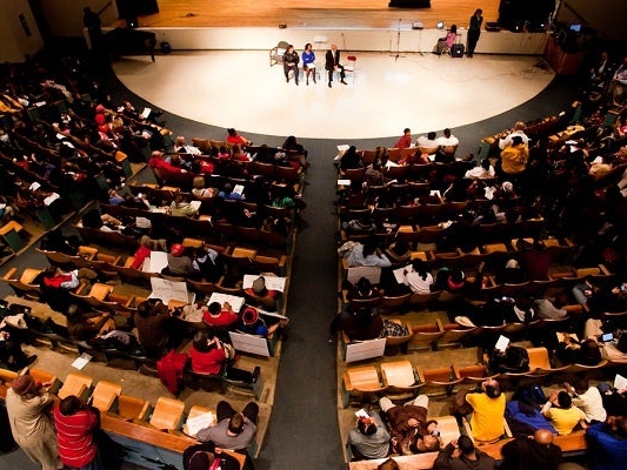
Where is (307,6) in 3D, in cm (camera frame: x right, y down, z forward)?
(-22, -852, 1636)

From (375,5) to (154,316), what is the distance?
1501 cm

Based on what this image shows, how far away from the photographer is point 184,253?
6.73 meters

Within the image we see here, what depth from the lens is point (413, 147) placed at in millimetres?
9482

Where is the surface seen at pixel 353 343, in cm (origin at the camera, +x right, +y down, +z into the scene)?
(52, 141, 571)

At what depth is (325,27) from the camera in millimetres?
14527

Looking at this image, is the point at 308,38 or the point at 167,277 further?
the point at 308,38

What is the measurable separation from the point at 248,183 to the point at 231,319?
3.15 m

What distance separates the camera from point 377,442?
4.69 m

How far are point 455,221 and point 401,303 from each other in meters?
2.18

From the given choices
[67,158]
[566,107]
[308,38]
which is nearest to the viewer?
[67,158]

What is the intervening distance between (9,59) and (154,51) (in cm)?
466

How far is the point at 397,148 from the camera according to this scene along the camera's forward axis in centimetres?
955

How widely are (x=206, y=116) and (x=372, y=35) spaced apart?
6411mm

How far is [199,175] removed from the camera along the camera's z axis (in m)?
8.57

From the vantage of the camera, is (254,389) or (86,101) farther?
(86,101)

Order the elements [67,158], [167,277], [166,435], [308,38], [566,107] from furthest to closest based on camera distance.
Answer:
[308,38] → [566,107] → [67,158] → [167,277] → [166,435]

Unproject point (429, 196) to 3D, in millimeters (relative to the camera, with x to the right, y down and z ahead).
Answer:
(2148, -705, 8076)

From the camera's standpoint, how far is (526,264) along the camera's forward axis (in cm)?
664

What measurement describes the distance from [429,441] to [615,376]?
10.1 feet

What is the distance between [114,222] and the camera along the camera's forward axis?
790cm

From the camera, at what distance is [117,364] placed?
6.21 meters

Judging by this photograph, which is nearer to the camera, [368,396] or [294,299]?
[368,396]
